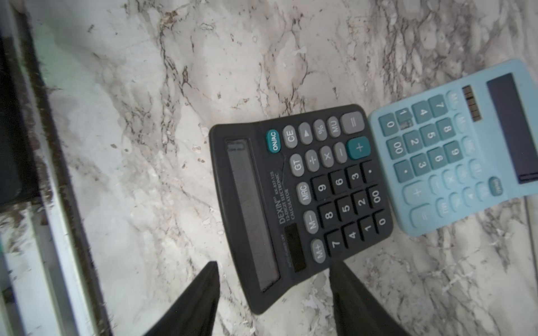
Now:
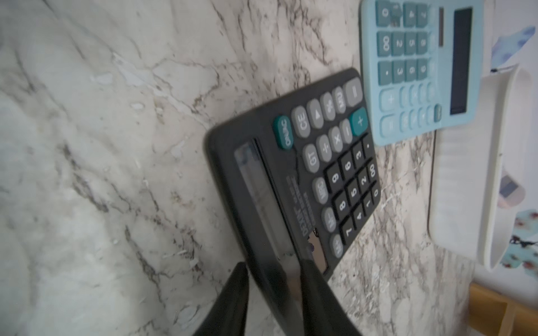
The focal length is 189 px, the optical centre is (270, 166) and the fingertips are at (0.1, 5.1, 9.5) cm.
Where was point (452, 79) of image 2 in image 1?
[509, 148]
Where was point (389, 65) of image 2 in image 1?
[408, 163]
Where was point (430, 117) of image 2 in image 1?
[484, 193]
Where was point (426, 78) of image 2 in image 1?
[463, 157]
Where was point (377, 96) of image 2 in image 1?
[399, 192]
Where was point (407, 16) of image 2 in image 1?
[418, 115]
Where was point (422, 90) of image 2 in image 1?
[460, 170]
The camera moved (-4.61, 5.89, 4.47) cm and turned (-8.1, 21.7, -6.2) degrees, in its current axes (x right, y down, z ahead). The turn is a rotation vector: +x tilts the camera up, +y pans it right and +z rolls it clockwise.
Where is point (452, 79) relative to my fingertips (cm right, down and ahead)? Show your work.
Match in image 1: (509, 148)
Lens distortion: small
Corrected for the turn = (509, 148) rotated by (8.1, -21.7, 6.2) degrees = (382, 145)
Disparity in x = 382 - 452 = -70 px
Pixels from centre = 382 - 270 = 112 px
Depth = (focal length * move right - pixels from centre * move ahead) / disparity = (189 * (-4.61) - 112 * 4.47) / (-70) = (-871.29 - 500.64) / (-70) = -1371.93 / (-70) = 19.6 cm
Right of the camera ~ 19.1 cm
Down from the camera ~ -8.6 cm
From the fingertips = (right, down, depth) - fingertips = (19.1, -8.6, 19.6) - (0.1, 5.1, 9.5) = (19.0, -13.7, 10.1) cm
Between the fingers? no
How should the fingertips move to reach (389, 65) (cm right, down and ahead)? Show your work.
Match in image 1: (408, 163)
Lens distortion: small, but non-square pixels can throw off triangulation
Depth by eye ~ 15.8 cm
Right of the camera ~ 10.0 cm
Down from the camera ~ -7.9 cm
From the fingertips = (right, down, depth) - fingertips = (10.0, -7.9, 15.8) - (0.1, 5.1, 9.5) = (9.9, -13.0, 6.3) cm
Between the fingers? no
